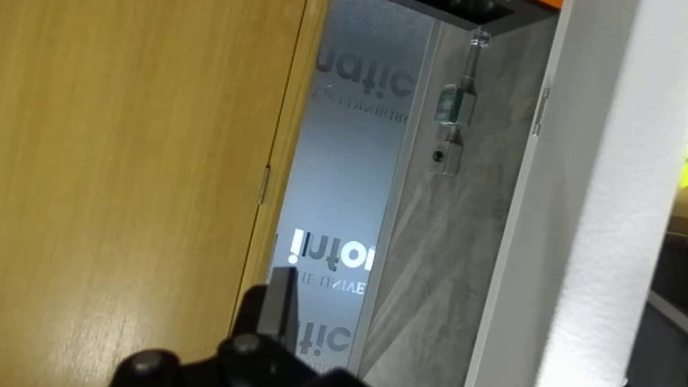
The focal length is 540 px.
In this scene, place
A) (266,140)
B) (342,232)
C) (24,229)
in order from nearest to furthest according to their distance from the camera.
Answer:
(24,229), (266,140), (342,232)

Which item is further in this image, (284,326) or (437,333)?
(437,333)

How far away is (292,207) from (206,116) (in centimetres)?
39.0

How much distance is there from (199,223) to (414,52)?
84.9 centimetres

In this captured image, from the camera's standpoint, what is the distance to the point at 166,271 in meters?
1.429

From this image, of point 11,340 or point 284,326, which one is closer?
point 284,326

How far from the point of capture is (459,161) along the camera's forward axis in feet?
4.823

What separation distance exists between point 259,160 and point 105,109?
1.333ft

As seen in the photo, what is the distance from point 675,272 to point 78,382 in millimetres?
1362

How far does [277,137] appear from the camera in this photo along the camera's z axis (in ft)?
4.919

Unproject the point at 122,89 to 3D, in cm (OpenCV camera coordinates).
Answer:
(-54.5, -25.5, 133.7)

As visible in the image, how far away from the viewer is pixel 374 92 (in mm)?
1710

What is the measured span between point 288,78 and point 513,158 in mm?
630

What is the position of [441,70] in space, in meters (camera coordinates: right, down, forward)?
(0.285, -0.356, 1.605)

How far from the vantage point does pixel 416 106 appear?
1.711 metres

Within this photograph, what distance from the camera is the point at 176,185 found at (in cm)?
141.4

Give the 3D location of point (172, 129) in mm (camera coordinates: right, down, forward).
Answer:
(-441, -163, 1393)

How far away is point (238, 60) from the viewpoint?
1.438 m

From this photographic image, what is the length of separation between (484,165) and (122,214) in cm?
92.4

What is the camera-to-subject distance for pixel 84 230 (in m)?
1.338

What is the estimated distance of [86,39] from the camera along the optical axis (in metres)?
1.295

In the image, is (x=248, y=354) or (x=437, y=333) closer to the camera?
(x=248, y=354)

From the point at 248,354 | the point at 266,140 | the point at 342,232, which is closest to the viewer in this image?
the point at 248,354
